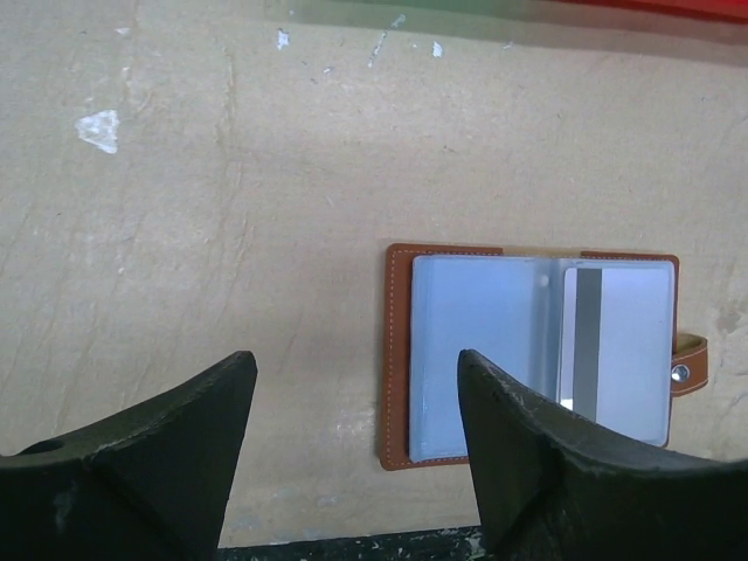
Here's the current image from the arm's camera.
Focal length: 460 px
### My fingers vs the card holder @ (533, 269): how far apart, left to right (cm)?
My estimate is 8.3cm right.

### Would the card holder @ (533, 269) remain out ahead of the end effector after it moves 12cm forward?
no

